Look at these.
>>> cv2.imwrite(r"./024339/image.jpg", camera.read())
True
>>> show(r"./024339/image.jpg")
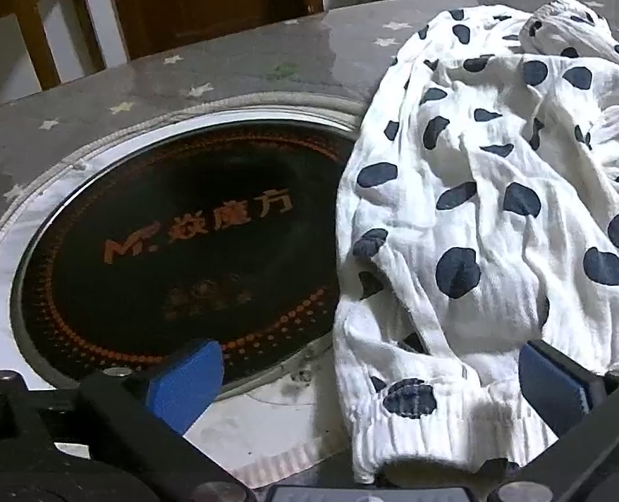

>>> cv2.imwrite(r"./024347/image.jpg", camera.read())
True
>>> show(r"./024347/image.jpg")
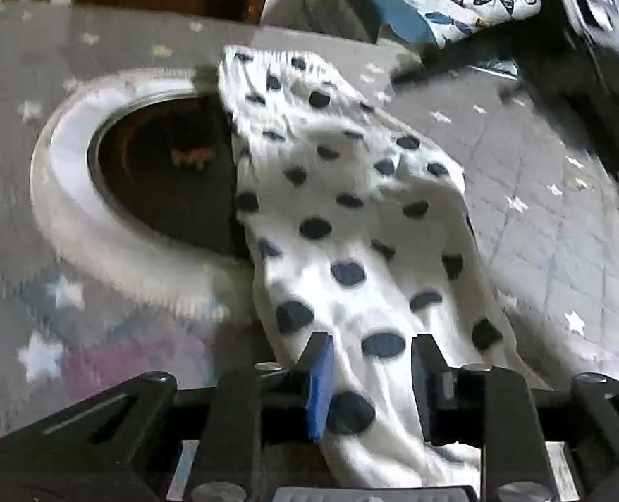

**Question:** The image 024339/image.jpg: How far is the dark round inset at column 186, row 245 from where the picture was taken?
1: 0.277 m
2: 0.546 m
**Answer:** 1

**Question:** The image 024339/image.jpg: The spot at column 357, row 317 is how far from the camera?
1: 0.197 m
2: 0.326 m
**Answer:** 1

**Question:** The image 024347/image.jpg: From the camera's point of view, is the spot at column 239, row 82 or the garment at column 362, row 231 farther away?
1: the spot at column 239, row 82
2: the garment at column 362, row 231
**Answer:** 1

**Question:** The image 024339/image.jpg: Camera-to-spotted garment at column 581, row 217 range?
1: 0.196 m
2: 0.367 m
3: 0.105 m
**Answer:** 1

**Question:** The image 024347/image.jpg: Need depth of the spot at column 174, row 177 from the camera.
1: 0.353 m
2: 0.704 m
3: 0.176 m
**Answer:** 1

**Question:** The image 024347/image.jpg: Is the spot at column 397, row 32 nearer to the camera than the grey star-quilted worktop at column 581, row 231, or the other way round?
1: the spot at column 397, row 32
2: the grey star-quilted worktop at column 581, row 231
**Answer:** 2

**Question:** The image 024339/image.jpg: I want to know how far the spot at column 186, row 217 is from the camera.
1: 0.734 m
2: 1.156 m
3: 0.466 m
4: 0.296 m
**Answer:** 4

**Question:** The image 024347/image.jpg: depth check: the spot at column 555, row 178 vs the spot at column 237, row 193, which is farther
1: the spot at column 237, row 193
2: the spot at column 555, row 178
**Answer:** 2

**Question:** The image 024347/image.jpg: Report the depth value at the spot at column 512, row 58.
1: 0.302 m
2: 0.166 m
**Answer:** 1

